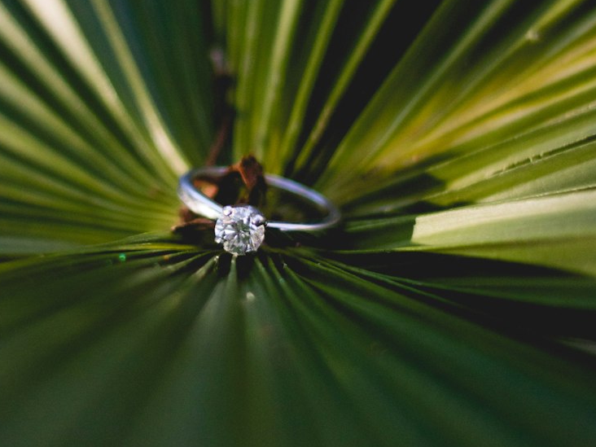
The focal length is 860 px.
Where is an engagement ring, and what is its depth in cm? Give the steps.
Location: (248, 217)
Edges: (183, 203), (339, 221)
Span in pixels = sqrt((339 - 183)^2 + (221 - 203)^2) = 157 px
Physical span ≈ 2.0 cm
Distance from the camera = focal length * physical span / span in pixels = 860 * 2.0 / 157 = 11.0 cm
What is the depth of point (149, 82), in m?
0.13
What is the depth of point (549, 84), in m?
0.12
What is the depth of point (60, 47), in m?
0.12
